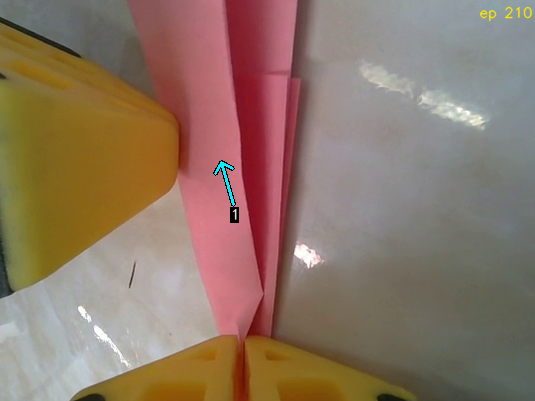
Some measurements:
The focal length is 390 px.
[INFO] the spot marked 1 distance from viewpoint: 8.4 cm.
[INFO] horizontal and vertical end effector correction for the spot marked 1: 0.5 cm left, 4.4 cm up.
